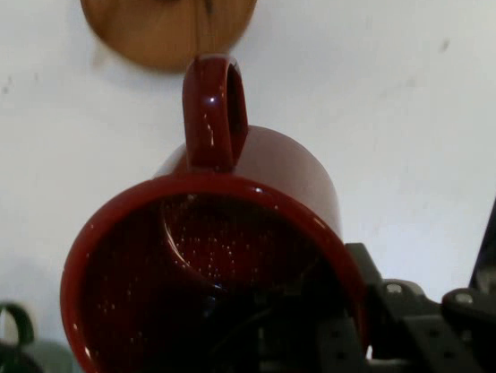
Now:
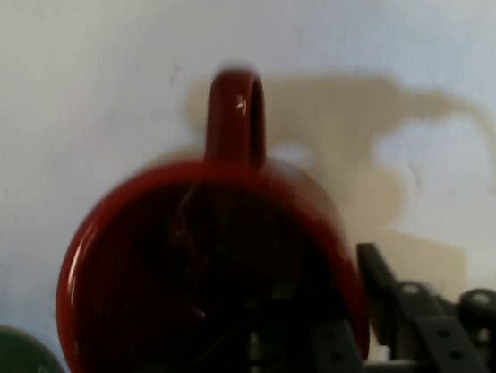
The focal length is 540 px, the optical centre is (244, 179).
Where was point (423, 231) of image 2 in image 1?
hidden
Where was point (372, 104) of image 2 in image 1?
hidden
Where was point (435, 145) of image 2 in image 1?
hidden
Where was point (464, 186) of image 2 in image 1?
hidden
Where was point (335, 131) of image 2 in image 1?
hidden
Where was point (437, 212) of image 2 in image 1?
hidden
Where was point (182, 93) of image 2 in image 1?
hidden
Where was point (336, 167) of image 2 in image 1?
hidden
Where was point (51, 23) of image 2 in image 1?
[113, 158]
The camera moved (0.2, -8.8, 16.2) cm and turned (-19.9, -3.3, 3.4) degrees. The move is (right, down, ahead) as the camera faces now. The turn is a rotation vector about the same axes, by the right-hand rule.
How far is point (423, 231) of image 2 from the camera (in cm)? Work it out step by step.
In image 1: hidden, so can't triangulate
Estimated depth ≈ 23.9 cm
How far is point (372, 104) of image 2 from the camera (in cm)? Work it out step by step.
In image 1: hidden, so can't triangulate
Estimated depth ≈ 23.4 cm
